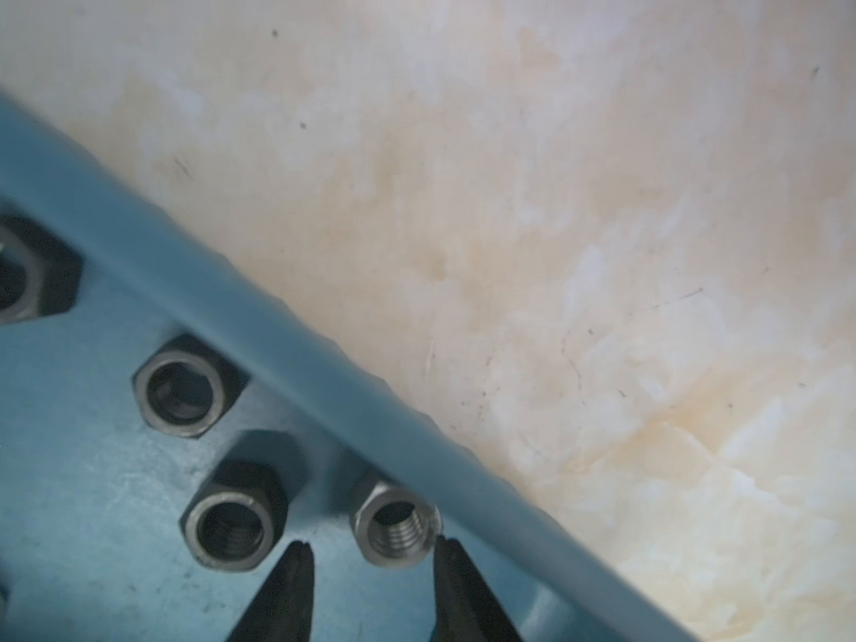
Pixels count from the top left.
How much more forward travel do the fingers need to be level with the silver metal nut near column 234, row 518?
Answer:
0.007 m
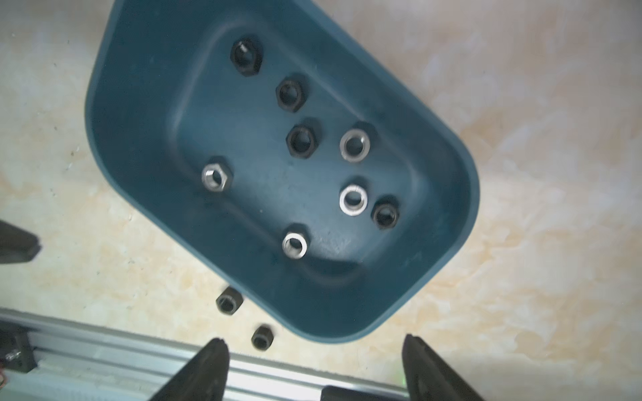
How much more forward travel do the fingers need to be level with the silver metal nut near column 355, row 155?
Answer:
0.126 m
